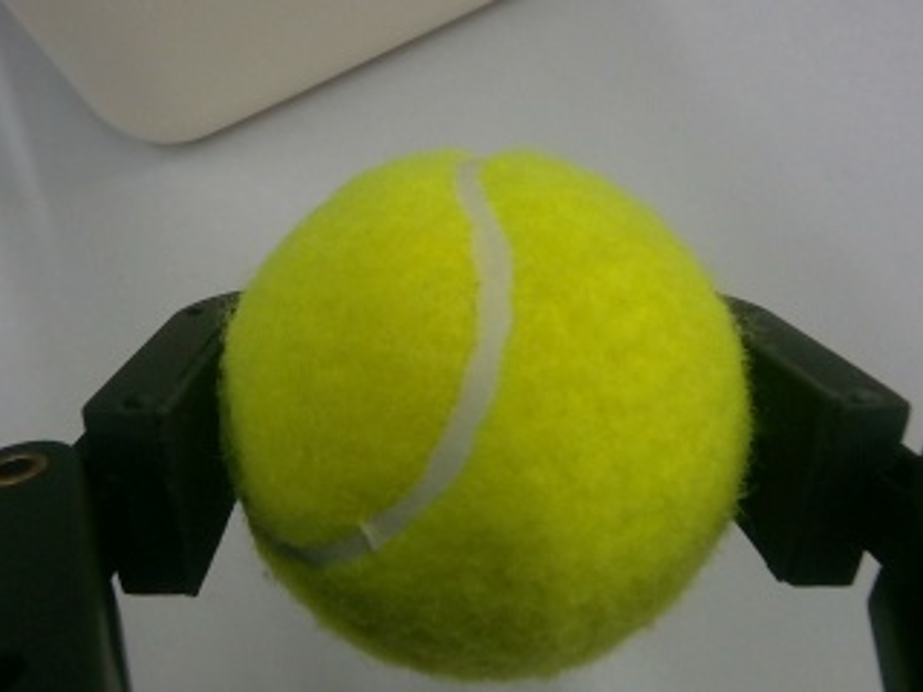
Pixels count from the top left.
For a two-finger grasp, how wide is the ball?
6.1 cm
